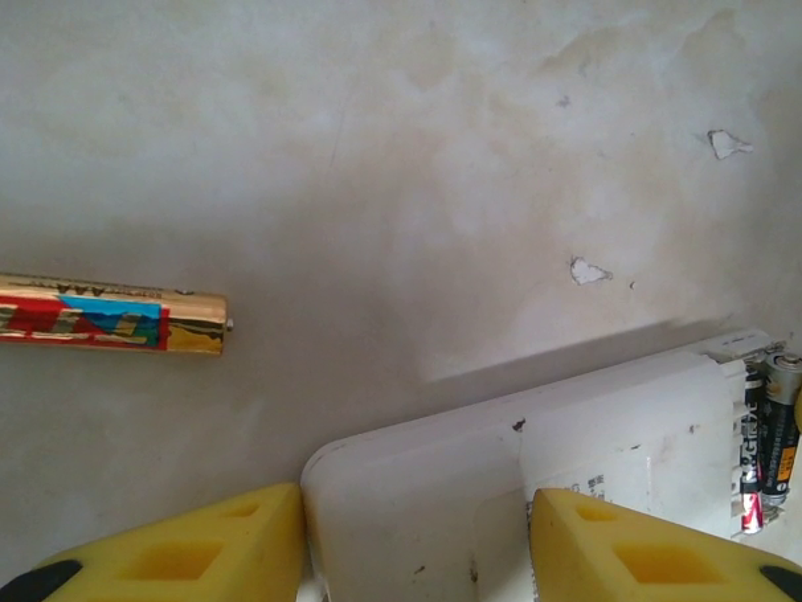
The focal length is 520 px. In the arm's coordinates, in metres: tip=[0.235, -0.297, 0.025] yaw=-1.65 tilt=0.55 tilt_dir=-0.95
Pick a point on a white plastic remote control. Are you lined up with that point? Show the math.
White plastic remote control: pixel (444, 528)
Spot straight below the gripper: (419, 511)
Error right in the image ≈ 0.003 m
Error up in the image ≈ -0.001 m
Image right, in the arm's axes = (cos(yaw), sin(yaw)) = (cos(-1.65), sin(-1.65)) = (-0.079, -0.997)
Image up, in the arm's axes = (-sin(yaw), cos(yaw)) = (0.997, -0.079)
Move = error right × image right + error up × image up = 0.003 × (-0.079, -0.997) + (-0.001) × (0.997, -0.079) = (-0.001, -0.003) m
Target = tip + move = (0.235, -0.297) + (-0.001, -0.003) = (0.234, -0.300) m
Length of the move = √((-0.001)² + (-0.003)²) = 0.003 m
Lined up (within 0.02 m)? 0.003 < 0.02, so yes
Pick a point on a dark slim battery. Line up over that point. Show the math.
Dark slim battery: pixel (781, 424)
Spot straight below the gripper: (419, 511)
Error right in the image ≈ 0.092 m
Error up in the image ≈ 0.007 m
Image right, in the arm's axes = (cos(yaw), sin(yaw)) = (cos(-1.65), sin(-1.65)) = (-0.079, -0.997)
Image up, in the arm's axes = (-sin(yaw), cos(yaw)) = (0.997, -0.079)
Move = error right × image right + error up × image up = 0.092 × (-0.079, -0.997) + 0.007 × (0.997, -0.079) = (0.000, -0.092) m
Target = tip + move = (0.235, -0.297) + (0.000, -0.092) = (0.235, -0.389) m
Length of the move = √(0.000² + (-0.092)²) = 0.092 m
Lined up already (within 0.02 m)? 0.092 ≥ 0.02, so no
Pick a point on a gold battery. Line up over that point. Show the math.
Gold battery: pixel (113, 322)
Spot straight below the gripper: (419, 511)
Error right in the image ≈ -0.047 m
Error up in the image ≈ 0.036 m
Image right, in the arm's axes = (cos(yaw), sin(yaw)) = (cos(-1.65), sin(-1.65)) = (-0.079, -0.997)
Image up, in the arm's axes = (-sin(yaw), cos(yaw)) = (0.997, -0.079)
Move = error right × image right + error up × image up = -0.047 × (-0.079, -0.997) + 0.036 × (0.997, -0.079) = (0.040, 0.044) m
Target = tip + move = (0.235, -0.297) + (0.040, 0.044) = (0.275, -0.253) m
Length of the move = √(0.040² + 0.044²) = 0.059 m
Lined up already (within 0.02 m)? 0.059 ≥ 0.02, so no
